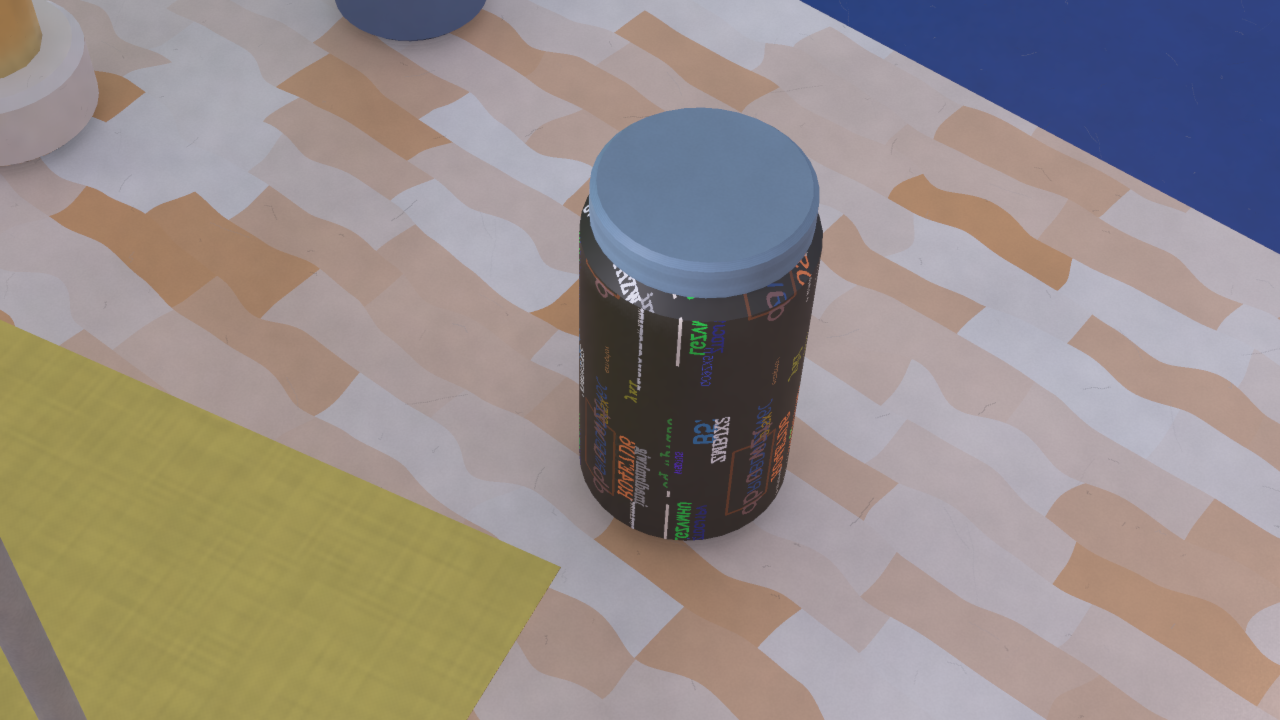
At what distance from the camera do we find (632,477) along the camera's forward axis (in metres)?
0.564

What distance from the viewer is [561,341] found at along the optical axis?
646 mm

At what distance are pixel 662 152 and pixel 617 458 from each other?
0.108 m

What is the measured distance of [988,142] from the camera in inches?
28.39

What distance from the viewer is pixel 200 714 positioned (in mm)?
545

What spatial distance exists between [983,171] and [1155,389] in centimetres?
12.4

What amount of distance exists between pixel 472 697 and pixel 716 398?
0.127 meters

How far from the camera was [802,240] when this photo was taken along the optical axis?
49.4 centimetres

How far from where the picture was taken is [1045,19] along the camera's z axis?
186.1 centimetres

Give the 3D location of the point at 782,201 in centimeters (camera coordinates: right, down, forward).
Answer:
(4.1, -4.6, 49.9)

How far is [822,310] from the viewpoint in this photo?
2.164ft

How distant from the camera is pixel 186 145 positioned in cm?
70.7

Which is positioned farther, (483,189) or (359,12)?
(359,12)

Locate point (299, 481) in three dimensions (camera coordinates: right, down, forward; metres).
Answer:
(-0.119, 0.043, 0.602)

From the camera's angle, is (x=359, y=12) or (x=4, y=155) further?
(x=359, y=12)

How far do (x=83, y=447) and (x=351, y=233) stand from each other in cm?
13.5

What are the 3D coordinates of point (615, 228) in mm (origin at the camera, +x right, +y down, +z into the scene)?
(-7, -38, 491)

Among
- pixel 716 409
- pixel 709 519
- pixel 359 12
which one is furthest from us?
pixel 359 12

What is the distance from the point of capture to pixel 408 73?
73.8cm

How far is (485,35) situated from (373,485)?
0.243 m

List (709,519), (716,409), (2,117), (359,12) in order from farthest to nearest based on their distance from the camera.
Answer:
(359,12) → (2,117) → (709,519) → (716,409)

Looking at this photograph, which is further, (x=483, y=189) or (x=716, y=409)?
(x=483, y=189)

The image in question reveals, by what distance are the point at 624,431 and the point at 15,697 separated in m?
0.212
